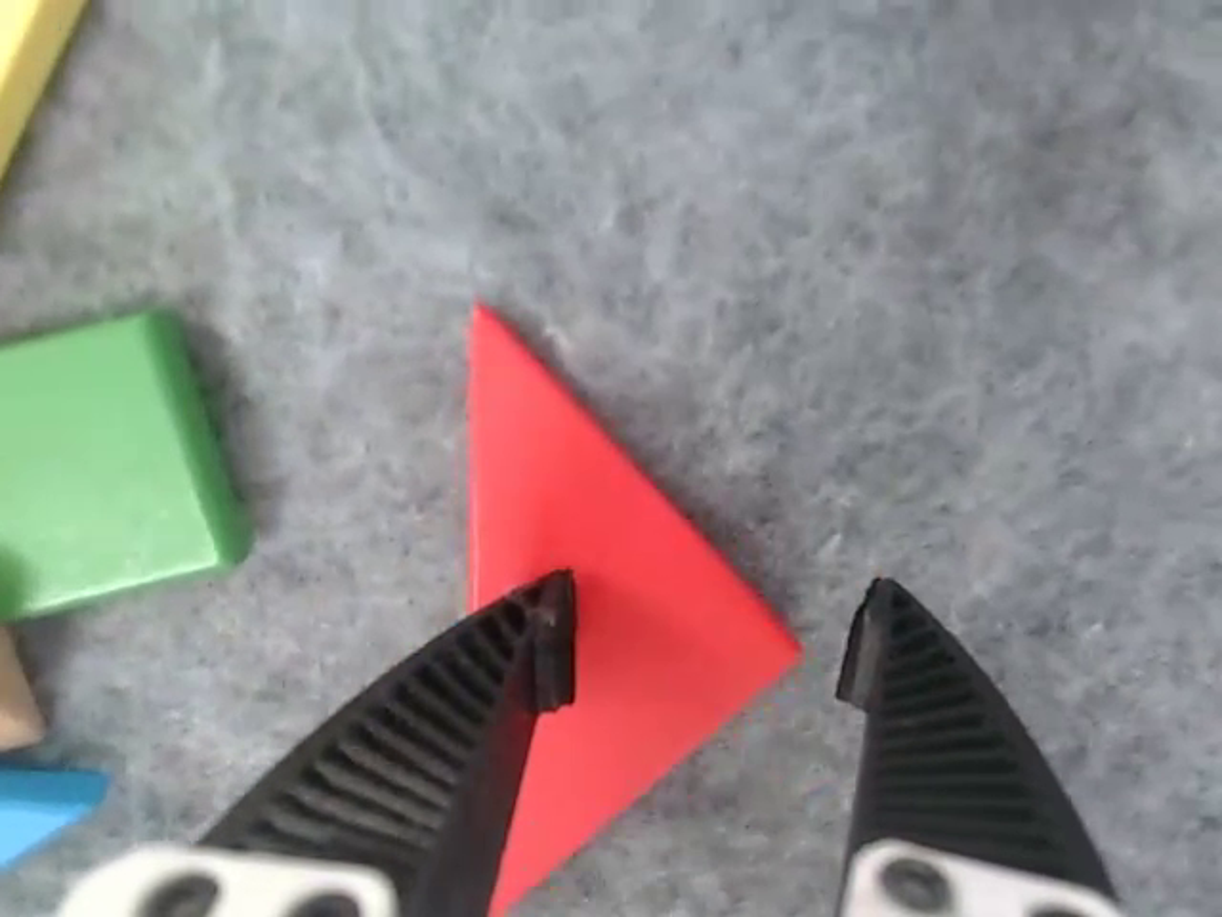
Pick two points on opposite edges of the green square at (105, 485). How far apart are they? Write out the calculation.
Actual size ~ 3.4 cm
Edges: (70, 330), (128, 587)
Apparent size = sqrt((128 - 70)**2 + (587 - 330)**2) = 263 px
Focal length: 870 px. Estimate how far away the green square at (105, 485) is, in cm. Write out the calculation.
Depth = focal length * actual size / apparent size = 870 * 3.4 / 263 = 11.2 cm
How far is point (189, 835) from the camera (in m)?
0.132
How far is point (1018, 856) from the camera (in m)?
0.077
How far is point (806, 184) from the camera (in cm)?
11.3
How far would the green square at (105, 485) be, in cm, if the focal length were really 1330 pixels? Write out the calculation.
Depth = focal length * actual size / apparent size = 1330 * 3.4 / 263 = 17.2 cm
